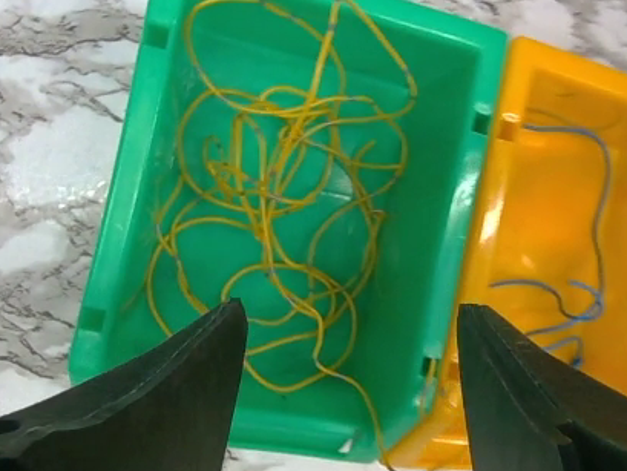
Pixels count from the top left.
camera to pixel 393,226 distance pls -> 26.5 cm
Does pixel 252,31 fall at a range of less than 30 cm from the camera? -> Yep
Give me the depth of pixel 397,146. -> 27.8 cm
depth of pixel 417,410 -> 21.4 cm
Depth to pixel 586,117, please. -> 25.6 cm
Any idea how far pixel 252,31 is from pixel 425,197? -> 9.6 cm
